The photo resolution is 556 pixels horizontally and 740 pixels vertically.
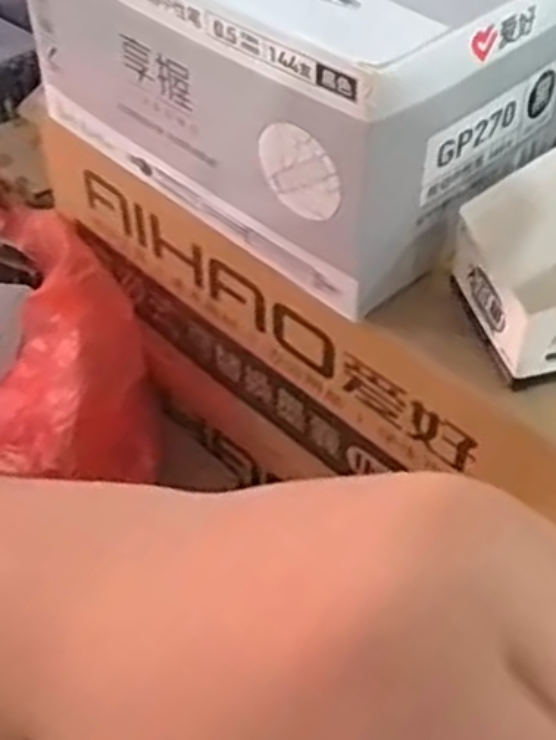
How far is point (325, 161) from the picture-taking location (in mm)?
329

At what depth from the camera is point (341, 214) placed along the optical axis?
0.337m

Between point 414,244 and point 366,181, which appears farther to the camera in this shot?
point 414,244

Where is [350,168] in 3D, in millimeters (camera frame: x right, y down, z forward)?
(26, -72, 318)

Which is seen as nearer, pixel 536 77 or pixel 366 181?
pixel 366 181

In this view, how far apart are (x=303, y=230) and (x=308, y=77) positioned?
0.239 ft

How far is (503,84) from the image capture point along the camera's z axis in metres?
0.346

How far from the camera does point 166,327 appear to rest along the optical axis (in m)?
0.516

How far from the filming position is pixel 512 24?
0.327m

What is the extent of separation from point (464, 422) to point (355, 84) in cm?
14.1

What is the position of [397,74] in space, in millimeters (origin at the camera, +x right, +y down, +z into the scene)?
(40, -99, 294)

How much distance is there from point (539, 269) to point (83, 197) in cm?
25.7

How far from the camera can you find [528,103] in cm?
37.2

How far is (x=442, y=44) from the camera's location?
0.995ft

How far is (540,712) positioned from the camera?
0.108 m

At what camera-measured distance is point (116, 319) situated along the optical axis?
0.497 meters

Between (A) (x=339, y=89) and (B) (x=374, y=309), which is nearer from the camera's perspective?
(A) (x=339, y=89)

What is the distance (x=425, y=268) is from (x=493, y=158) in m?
0.056

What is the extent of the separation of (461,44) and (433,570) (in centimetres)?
24.6

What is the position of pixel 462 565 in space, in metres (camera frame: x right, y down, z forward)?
(0.023, 0.024, 0.116)

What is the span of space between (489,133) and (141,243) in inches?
7.91
